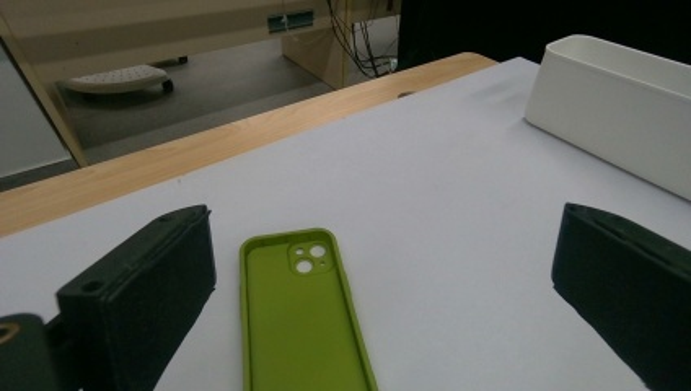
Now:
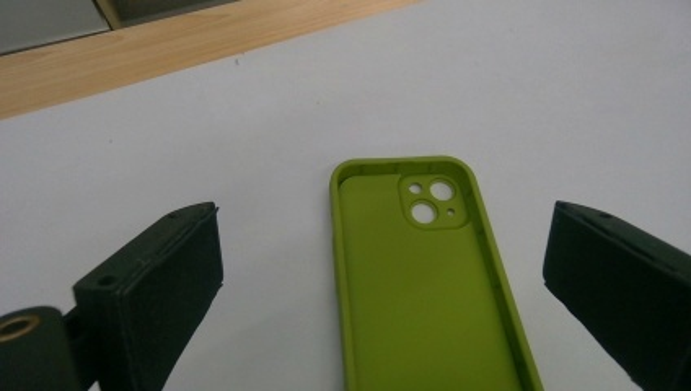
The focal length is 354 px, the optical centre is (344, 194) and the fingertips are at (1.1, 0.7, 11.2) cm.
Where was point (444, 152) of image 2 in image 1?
[316, 225]
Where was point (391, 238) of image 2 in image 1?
[281, 284]
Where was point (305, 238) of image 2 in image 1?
[221, 295]
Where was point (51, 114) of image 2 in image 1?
[39, 230]
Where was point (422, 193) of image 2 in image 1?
[304, 253]
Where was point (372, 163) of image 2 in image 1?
[268, 237]
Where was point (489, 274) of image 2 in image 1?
[344, 303]
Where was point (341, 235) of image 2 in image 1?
[245, 287]
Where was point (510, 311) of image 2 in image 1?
[357, 333]
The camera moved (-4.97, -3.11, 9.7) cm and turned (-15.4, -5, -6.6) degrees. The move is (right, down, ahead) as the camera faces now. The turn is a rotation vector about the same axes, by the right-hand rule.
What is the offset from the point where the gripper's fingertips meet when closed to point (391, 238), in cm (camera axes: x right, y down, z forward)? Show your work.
In image 1: (281, 284)
Lens distortion: small
Corrected for the turn = (281, 284) rotated by (15.4, 5, 6.6) degrees = (310, 181)
Shift in x = 310 - 391 = -81 px
Pixels from centre = 310 - 344 = -34 px
Depth = (focal length · move right - pixels from centre · move ahead) / shift = (354 · (-4.97) - (-34) · 9.7) / (-81) = (-1759.38 - (-329.8)) / (-81) = -1429.58 / (-81) = 17.6 cm
Right of the camera = (x - centre x) · depth / focal length = (391 - 344) · 17.6 / 354 = 2.3 cm
Down from the camera = (y - centre y) · depth / focal length = (238 - 194) · 17.6 / 354 = 2.2 cm
Offset = (right, down, depth) - fingertips = (2.3, 2.2, 17.6) - (1.1, 0.7, 11.2) = (1.2, 1.5, 6.4) cm
Between the fingers? no
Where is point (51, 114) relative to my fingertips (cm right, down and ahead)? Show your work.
In image 1: (39, 230)
Lens distortion: small
Corrected for the turn = (39, 230) rotated by (15.4, 5, 6.6) degrees = (87, 103)
Shift in x = 87 - 51 = 36 px
Pixels from centre = 87 - 344 = -257 px
Depth = (focal length · move right - pixels from centre · move ahead) / shift = (354 · (-4.97) - (-257) · 9.7) / 36 = (-1759.38 - (-2492.9)) / 36 = 733.52 / 36 = 20.4 cm
Right of the camera ≈ -17.1 cm
Down from the camera ≈ -4.6 cm
Offset = (right, down, depth) - fingertips = (-17.1, -4.6, 20.4) - (1.1, 0.7, 11.2) = (-18.2, -5.3, 9.2) cm
Between the fingers? no
